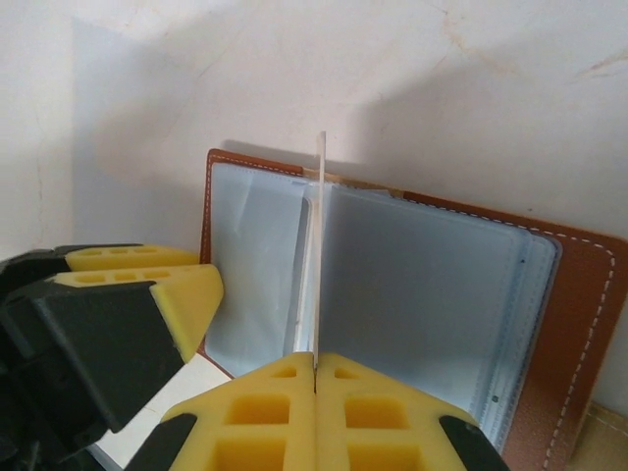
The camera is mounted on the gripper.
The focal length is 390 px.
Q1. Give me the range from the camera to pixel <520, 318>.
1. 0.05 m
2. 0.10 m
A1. 2

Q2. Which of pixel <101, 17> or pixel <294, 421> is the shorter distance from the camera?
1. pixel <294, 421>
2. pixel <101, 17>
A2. 1

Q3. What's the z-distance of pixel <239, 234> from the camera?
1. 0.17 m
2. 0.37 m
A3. 1

